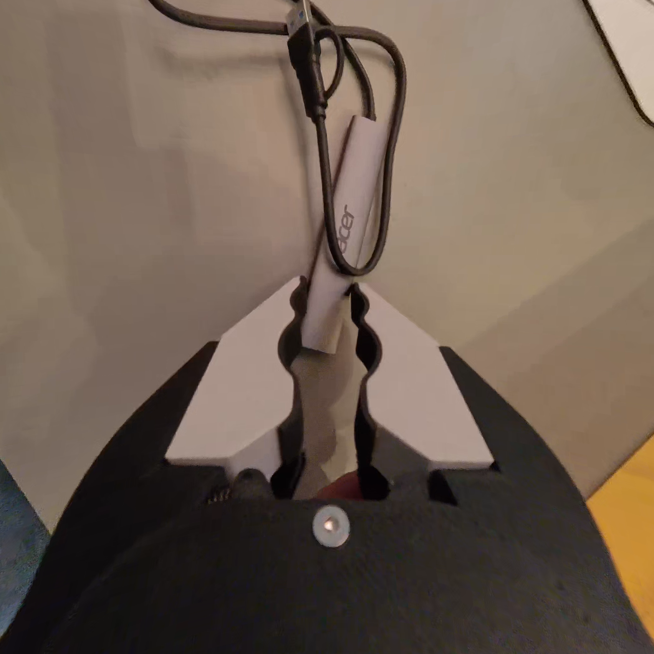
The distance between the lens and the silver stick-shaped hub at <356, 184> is 15cm.
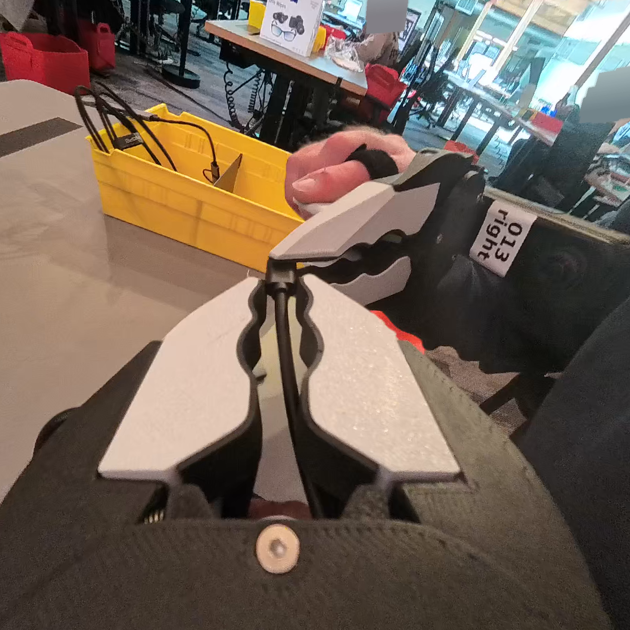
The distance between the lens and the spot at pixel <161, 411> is 7cm.
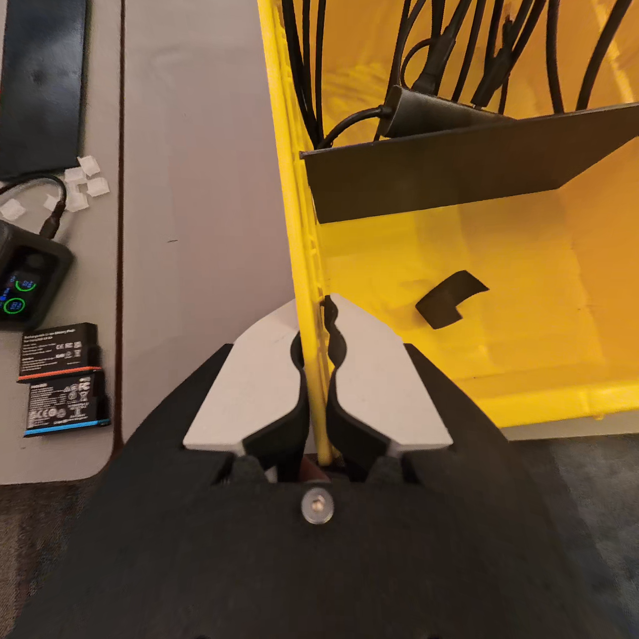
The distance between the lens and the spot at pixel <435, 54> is 14cm.
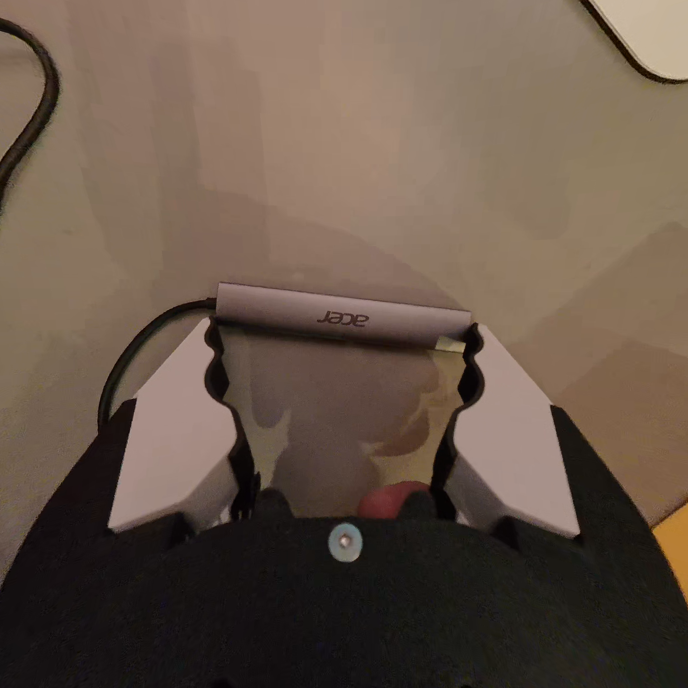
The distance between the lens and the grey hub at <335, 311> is 14cm.
